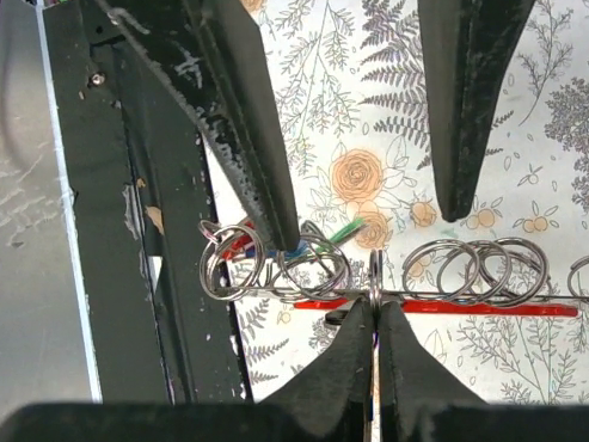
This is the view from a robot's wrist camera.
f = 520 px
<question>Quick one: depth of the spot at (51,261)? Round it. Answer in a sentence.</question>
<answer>The spot at (51,261) sits 46 centimeters from the camera.</answer>
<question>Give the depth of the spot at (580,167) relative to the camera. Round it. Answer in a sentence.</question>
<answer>In this image, the depth of the spot at (580,167) is roughly 33 centimeters.</answer>
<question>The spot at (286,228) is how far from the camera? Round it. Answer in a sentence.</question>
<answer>Seen from the camera, the spot at (286,228) lies at a depth of 12 centimeters.</answer>
